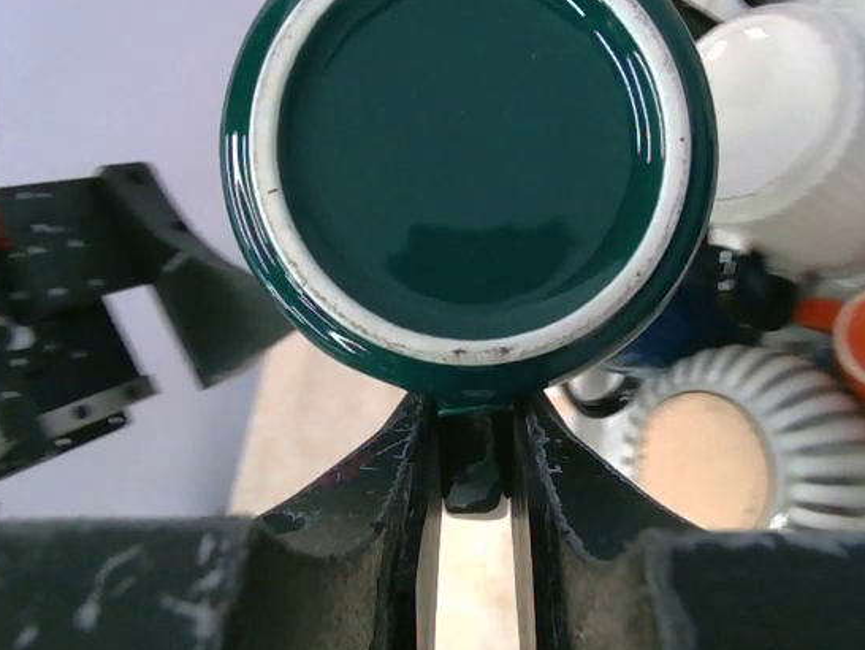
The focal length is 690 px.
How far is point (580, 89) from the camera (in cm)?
11.3
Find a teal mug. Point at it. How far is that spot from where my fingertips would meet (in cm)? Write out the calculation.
Where the fingertips would meet: pixel (481, 388), depth ≈ 14.9 cm
Teal mug: pixel (468, 110), depth ≈ 11.2 cm
Ahead = object depth - fingertip depth = 11.2 - 14.9 = -3.7 cm
Right of the fingertips ≈ -0.1 cm
Down from the fingertips ≈ -5.0 cm
Distance = √(ahead² + right² + down²) = √((-3.7)² + (-0.1)² + (-5.0)²) = 6.2 cm
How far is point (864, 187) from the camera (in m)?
0.24
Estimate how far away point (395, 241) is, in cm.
11.2
